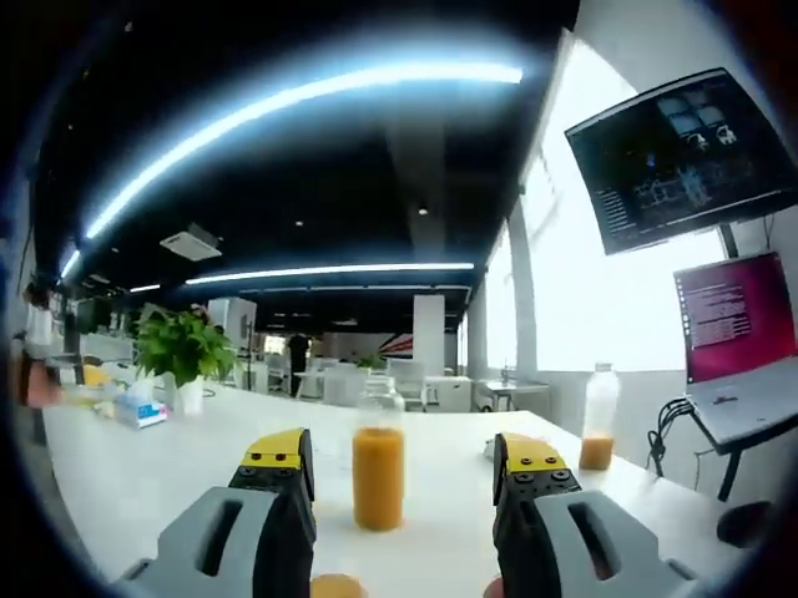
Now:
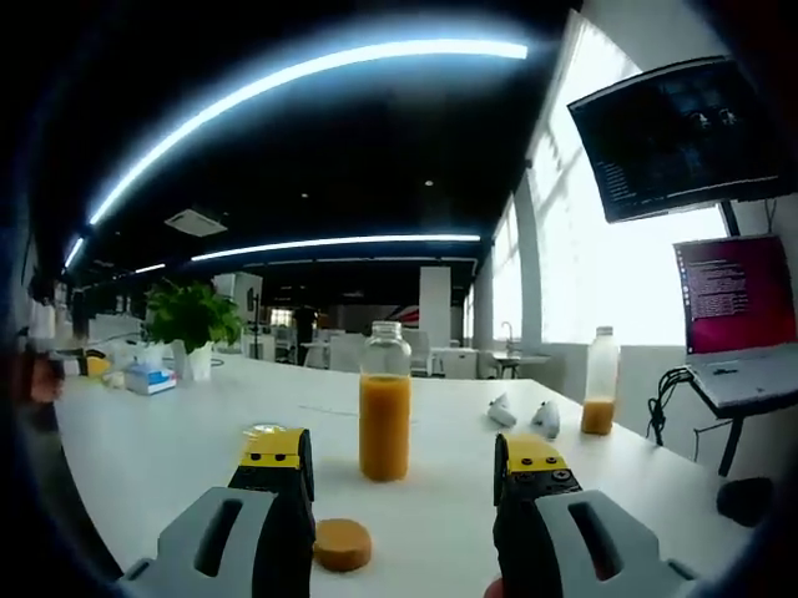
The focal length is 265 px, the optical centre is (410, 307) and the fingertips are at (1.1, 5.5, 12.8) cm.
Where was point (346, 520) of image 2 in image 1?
[339, 575]
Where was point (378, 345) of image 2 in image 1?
[371, 398]
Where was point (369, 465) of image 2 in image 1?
[363, 514]
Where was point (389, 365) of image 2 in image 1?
[383, 417]
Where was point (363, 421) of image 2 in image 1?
[357, 471]
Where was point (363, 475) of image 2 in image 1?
[357, 524]
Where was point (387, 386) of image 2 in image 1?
[380, 440]
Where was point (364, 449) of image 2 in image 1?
[358, 498]
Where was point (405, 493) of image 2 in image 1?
[400, 540]
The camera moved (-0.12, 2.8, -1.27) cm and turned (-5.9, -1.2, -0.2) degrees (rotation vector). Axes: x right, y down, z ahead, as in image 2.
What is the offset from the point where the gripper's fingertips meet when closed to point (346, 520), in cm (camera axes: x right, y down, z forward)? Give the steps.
In image 1: (339, 575)
Lens distortion: too large to triangulate
Depth ≈ 17.0 cm
Right of the camera ≈ -5.6 cm
Down from the camera ≈ 18.7 cm
Offset = (right, down, depth) - fingertips = (-5.6, 18.7, 17.0) - (1.1, 5.5, 12.8) = (-6.7, 13.2, 4.2) cm
Would closing now pinch that exact spot? no
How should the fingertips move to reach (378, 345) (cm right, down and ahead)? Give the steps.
In image 1: (371, 398)
Lens distortion: too large to triangulate
Depth ≈ 31.7 cm
Right of the camera = (x - centre x) * depth / focal length = (378 - 410) * 31.7 / 265 = -3.8 cm
Down from the camera = (y - centre y) * depth / focal length = (345 - 307) * 31.7 / 265 = 4.5 cm
Offset = (right, down, depth) - fingertips = (-3.8, 4.5, 31.7) - (1.1, 5.5, 12.8) = (-4.9, -1.0, 18.9) cm
Would closing now pinch that exact spot? no
